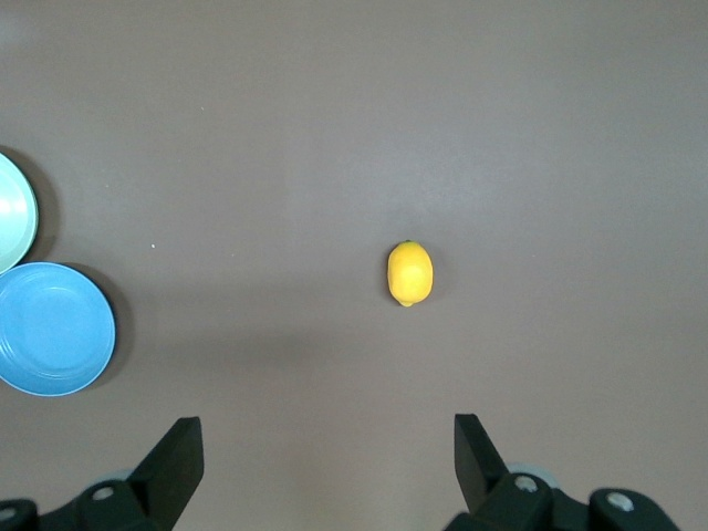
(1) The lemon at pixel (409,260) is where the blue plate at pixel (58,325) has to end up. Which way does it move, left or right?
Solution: Right
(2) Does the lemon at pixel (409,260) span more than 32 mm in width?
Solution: Yes
